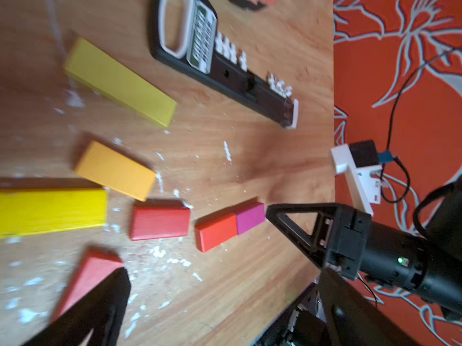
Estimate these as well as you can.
Pointing the fingers straight at the orange block seen at x=116, y=171 calls for a shift of 9.3 cm left and 0.8 cm up.
Pointing the fingers straight at the long yellow block seen at x=18, y=214 calls for a shift of 14.1 cm left and 0.1 cm up.
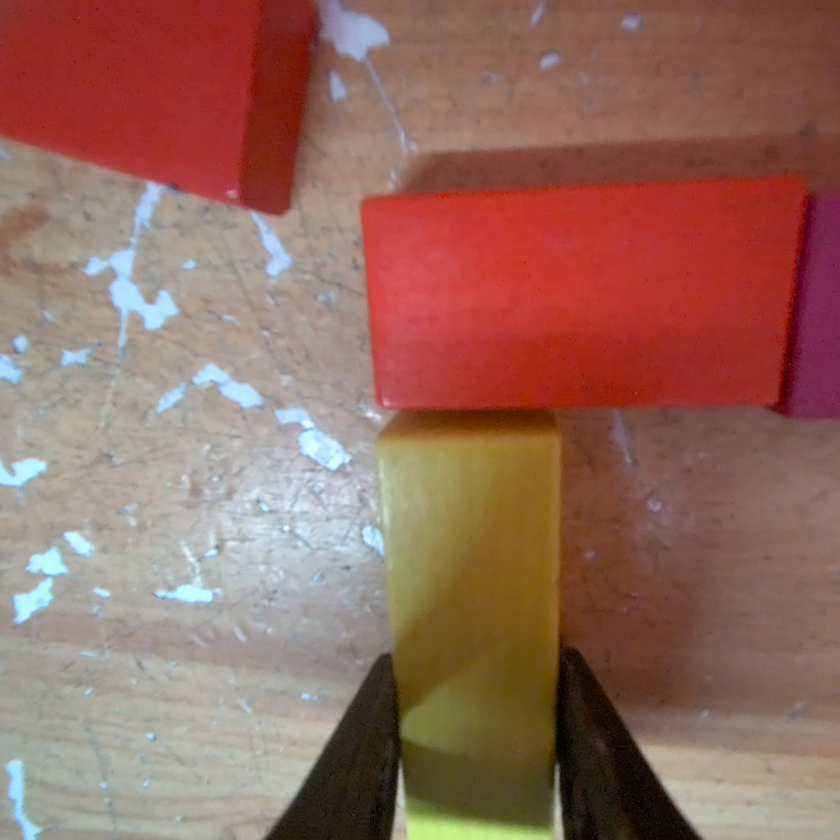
Pointing the fingers straight at the flat red block seen at x=578, y=290 calls for a shift of 1.3 cm right and 7.3 cm up.
